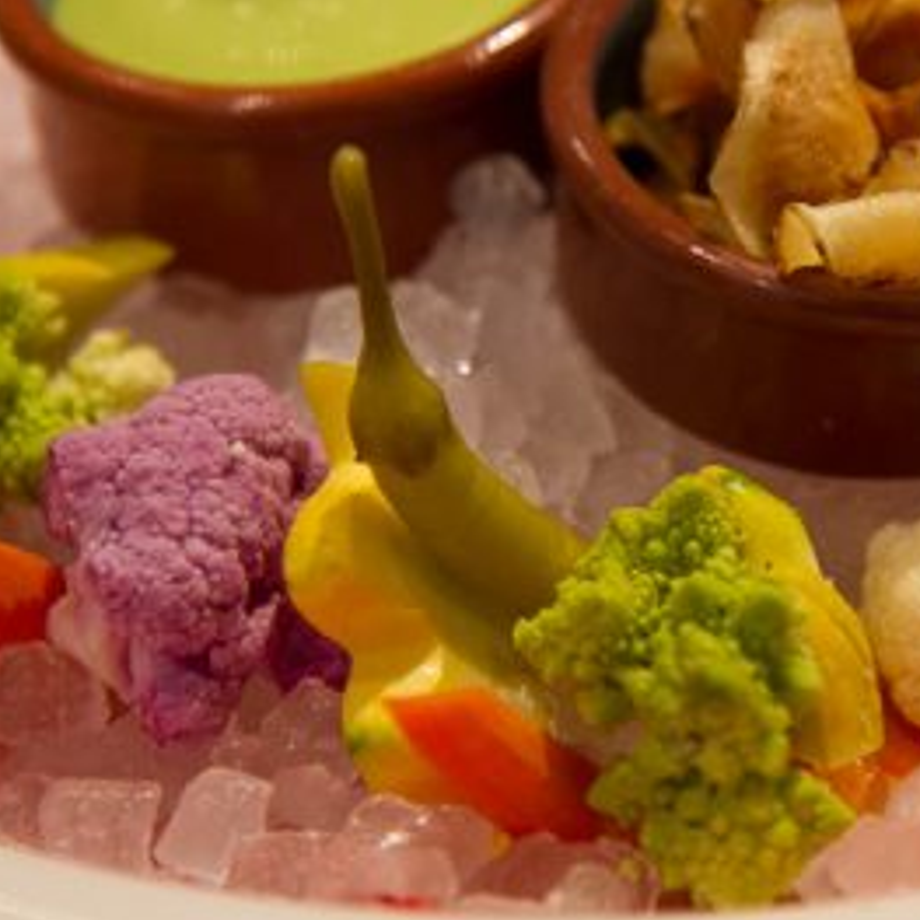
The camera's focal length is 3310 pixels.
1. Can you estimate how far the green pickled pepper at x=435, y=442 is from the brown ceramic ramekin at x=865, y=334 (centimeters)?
5.4
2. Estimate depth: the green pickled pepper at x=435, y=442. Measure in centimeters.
32.3
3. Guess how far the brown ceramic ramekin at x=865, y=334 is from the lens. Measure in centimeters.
35.2
